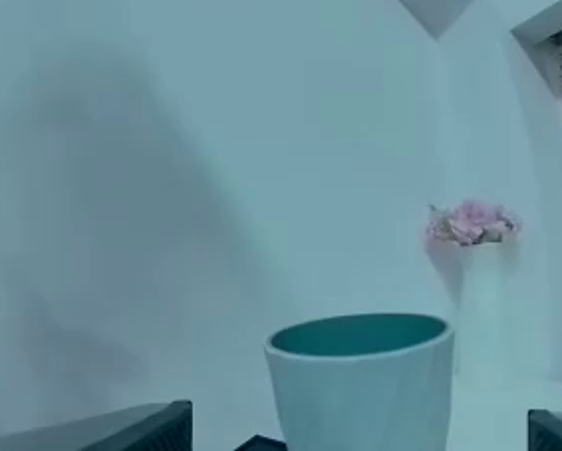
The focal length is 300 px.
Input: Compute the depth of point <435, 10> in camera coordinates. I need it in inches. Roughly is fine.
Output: approx. 20 in
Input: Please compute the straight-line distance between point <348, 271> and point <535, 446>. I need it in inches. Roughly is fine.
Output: approx. 15 in
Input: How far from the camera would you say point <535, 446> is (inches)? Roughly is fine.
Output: approx. 2 in
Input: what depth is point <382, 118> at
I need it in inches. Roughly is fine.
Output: approx. 19 in
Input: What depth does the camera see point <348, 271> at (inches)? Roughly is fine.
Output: approx. 16 in
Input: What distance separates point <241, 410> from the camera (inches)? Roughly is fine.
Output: approx. 14 in
